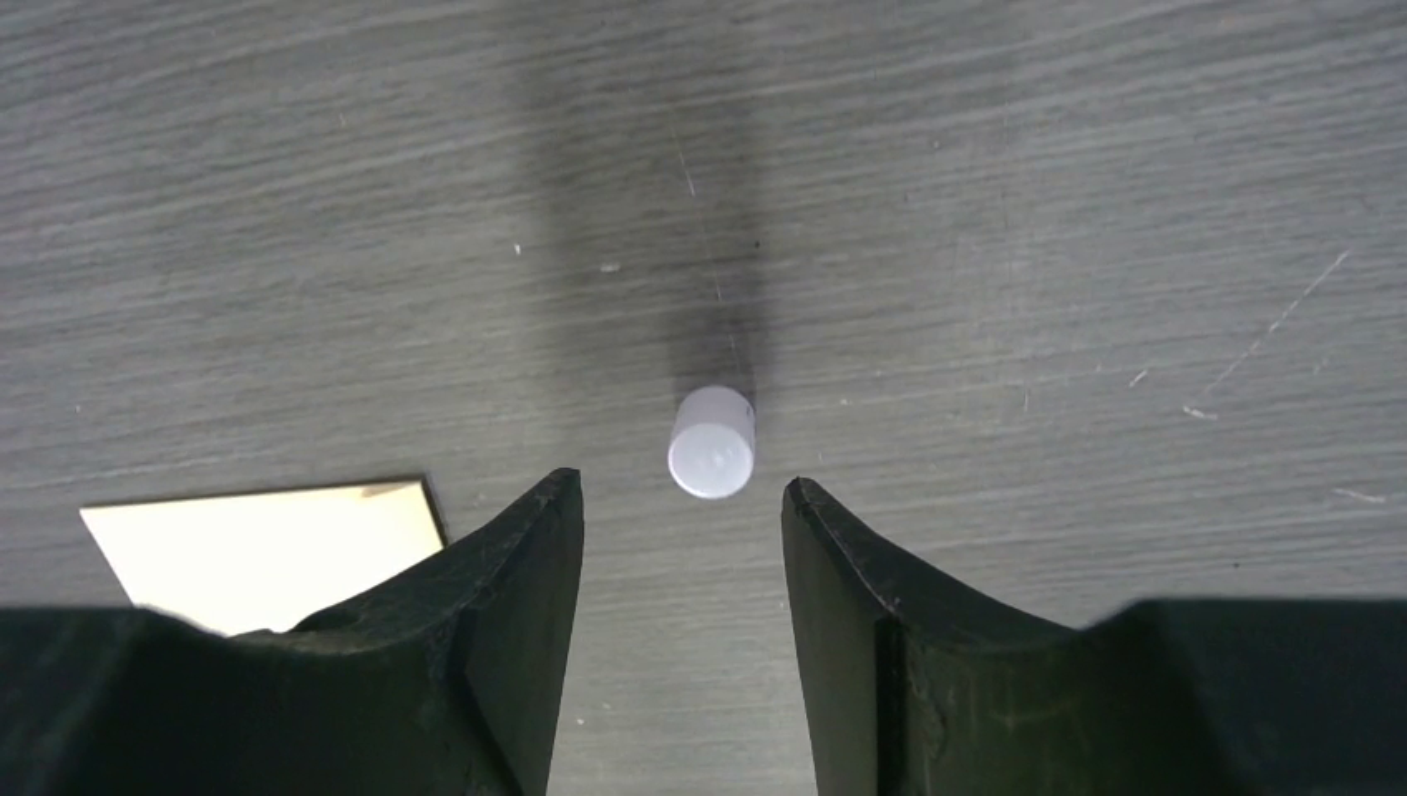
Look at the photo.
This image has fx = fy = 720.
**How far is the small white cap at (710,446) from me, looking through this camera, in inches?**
6.3 in

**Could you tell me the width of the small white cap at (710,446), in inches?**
0.7 in

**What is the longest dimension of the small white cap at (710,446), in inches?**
1.1 in

